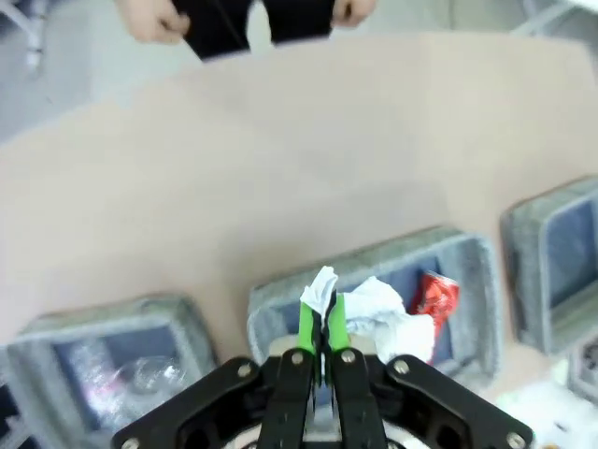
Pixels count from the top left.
**From where this photo was taken, how far away is the wad near (x=381, y=308)? Reply in plain English.**
Seen from the camera, the wad near (x=381, y=308) lies at a depth of 15.2 centimetres.

**Guess how far the surface at (x=82, y=297) is from the lens. Reply in plain English.**
The camera sees the surface at (x=82, y=297) at a depth of 38.2 centimetres.

**camera distance: the surface at (x=388, y=14) less than the surface at (x=481, y=323)? Yes or no?**
No.

